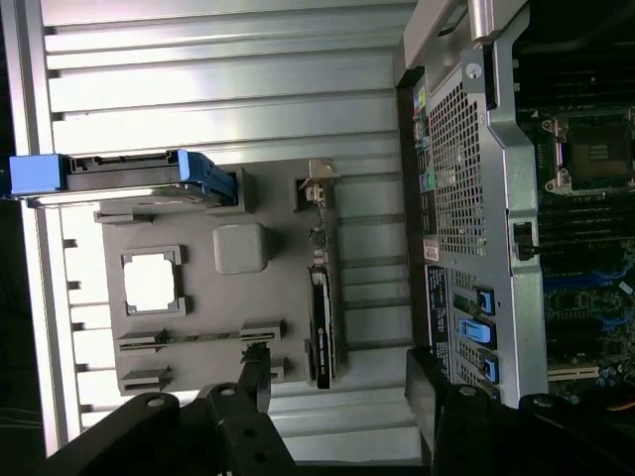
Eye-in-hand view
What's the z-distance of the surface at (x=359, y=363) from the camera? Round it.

The camera is 37 centimeters from the surface at (x=359, y=363).

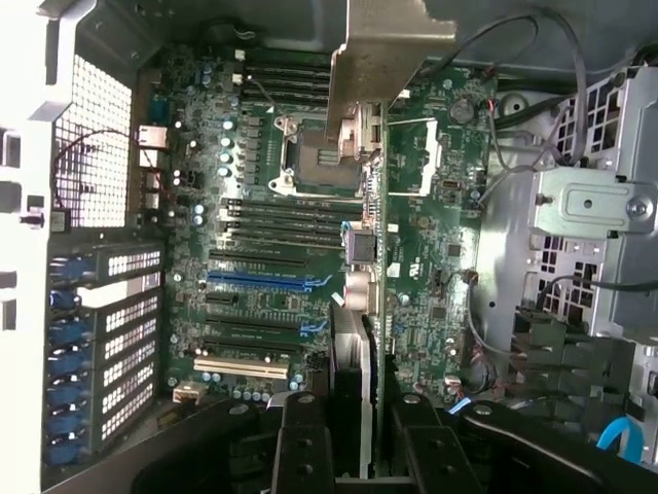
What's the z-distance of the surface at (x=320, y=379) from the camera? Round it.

The camera is 13 centimeters from the surface at (x=320, y=379).

